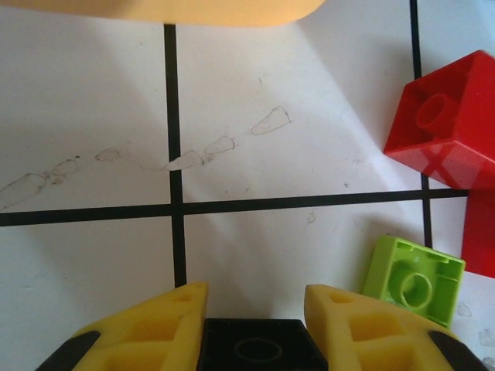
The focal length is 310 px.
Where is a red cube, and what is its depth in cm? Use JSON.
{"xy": [442, 133], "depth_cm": 9.6}
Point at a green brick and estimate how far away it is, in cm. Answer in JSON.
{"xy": [411, 276], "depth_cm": 10.8}
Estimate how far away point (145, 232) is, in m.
0.099
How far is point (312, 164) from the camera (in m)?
0.113
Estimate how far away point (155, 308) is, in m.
0.074
